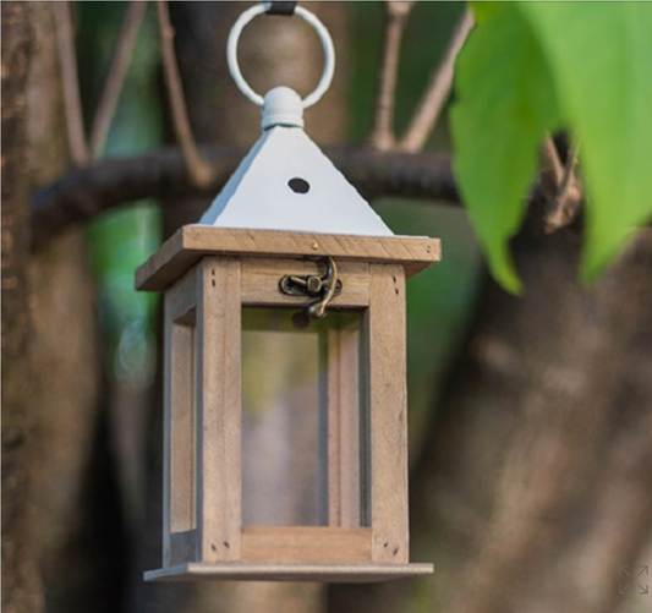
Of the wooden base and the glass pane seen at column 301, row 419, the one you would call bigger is the wooden base.
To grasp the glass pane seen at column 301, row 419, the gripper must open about 0.052 meters.
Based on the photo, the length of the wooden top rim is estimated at 0.131 meters.
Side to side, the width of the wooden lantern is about 0.105 meters.
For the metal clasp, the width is 0.026 meters.
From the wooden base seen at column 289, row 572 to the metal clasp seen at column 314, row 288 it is 0.124 meters.
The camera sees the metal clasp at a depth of 0.832 meters.
